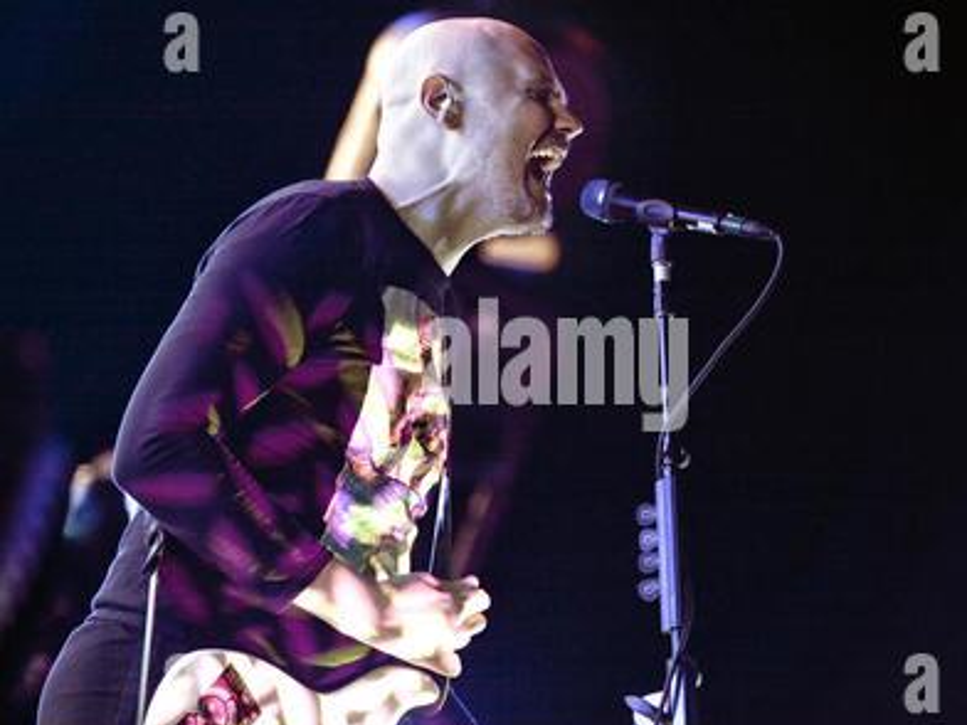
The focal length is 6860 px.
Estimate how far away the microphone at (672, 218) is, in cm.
714.8
